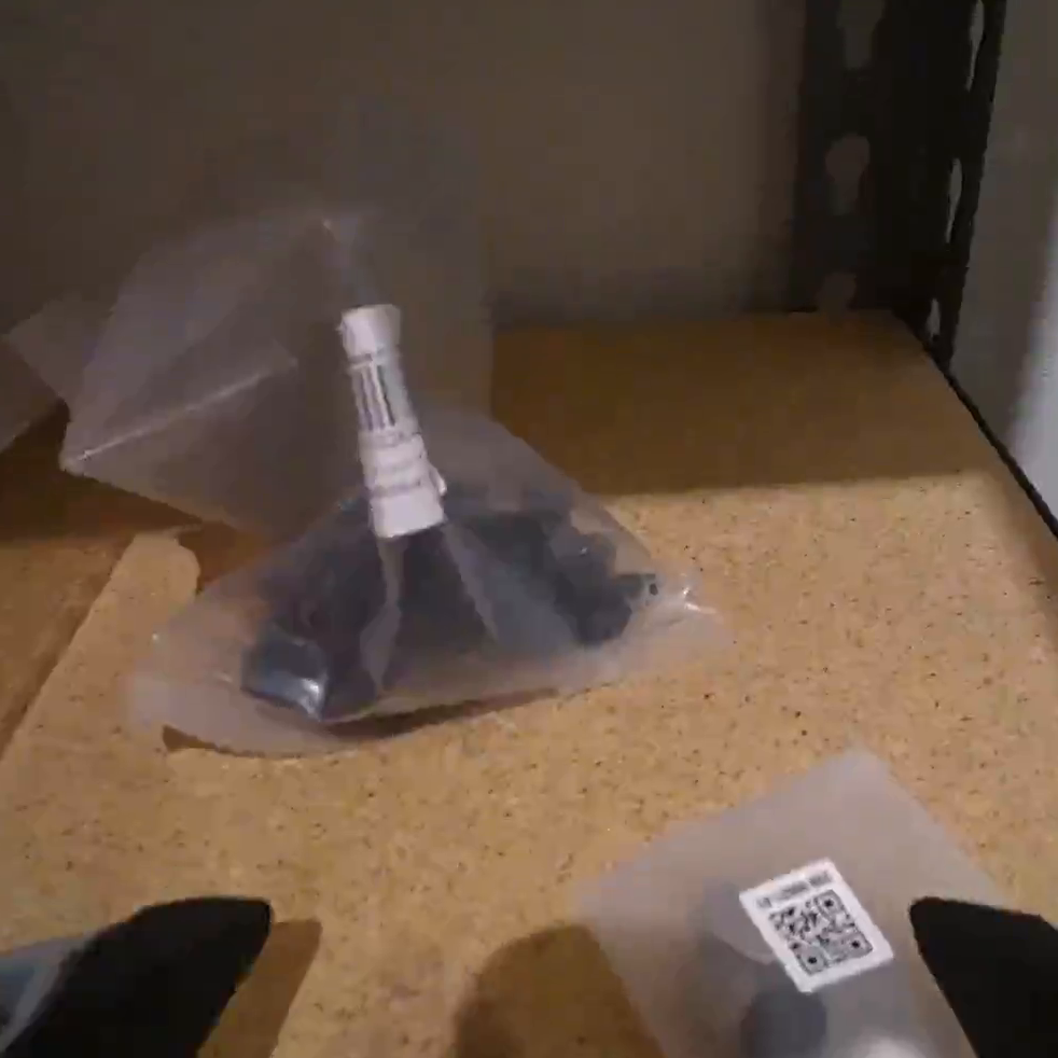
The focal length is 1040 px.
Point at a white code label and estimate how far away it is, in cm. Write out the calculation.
Pixel: (815, 924)
Endpoints: (783, 875), (849, 976)
Size in pixels = sqrt((849 - 783)^2 + (976 - 875)^2) = 121 px
Physical size ≈ 1.5 cm
Distance from the camera = focal length * physical size / size in pixels = 1040 * 1.5 / 121 = 12.9 cm
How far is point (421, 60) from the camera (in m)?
0.260
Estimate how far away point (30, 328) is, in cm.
14.7
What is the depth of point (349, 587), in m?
0.159
